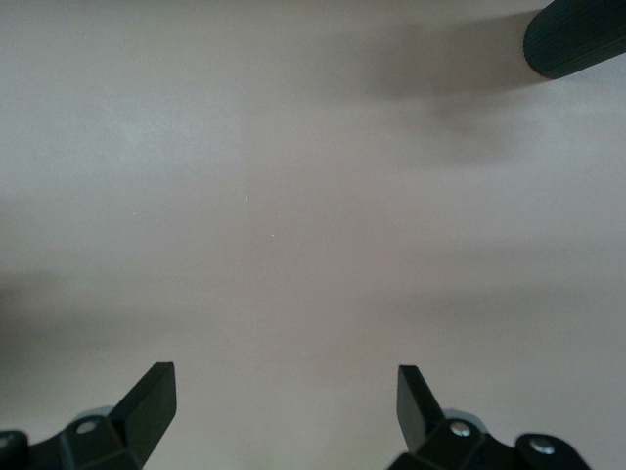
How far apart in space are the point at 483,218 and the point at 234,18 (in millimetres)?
462

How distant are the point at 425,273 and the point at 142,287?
0.442 meters

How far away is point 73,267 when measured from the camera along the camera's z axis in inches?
23.23

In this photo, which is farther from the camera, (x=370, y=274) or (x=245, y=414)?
(x=245, y=414)

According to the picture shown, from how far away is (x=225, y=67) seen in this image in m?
0.538

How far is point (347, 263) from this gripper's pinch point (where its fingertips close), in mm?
420

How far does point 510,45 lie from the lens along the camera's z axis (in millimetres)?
525

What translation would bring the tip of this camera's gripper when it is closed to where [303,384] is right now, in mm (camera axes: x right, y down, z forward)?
(-8, 180, 449)

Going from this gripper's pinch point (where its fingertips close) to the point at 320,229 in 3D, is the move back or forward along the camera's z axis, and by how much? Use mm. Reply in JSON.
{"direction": "forward", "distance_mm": 408}

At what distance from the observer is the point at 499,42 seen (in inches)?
20.64

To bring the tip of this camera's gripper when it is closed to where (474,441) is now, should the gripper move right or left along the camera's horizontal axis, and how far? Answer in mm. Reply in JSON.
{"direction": "right", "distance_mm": 53}

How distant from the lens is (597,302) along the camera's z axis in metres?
0.580

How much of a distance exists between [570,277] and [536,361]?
144 mm

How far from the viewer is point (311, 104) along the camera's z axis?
1.782 ft

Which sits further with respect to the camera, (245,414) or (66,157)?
(245,414)

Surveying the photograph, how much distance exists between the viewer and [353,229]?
570 mm

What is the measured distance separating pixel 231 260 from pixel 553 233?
0.489 m

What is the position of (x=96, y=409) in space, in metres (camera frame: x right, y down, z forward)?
(-0.368, 0.291, 0.629)

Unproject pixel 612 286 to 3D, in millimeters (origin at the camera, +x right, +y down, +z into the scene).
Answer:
(456, 76, 575)

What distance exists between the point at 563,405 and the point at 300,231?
511 millimetres

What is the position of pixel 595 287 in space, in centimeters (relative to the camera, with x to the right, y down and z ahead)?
(43.0, 7.8, 57.6)

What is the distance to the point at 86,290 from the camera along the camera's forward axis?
59.5 cm

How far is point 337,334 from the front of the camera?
0.598 metres

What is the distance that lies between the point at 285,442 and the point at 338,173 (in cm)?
45.1
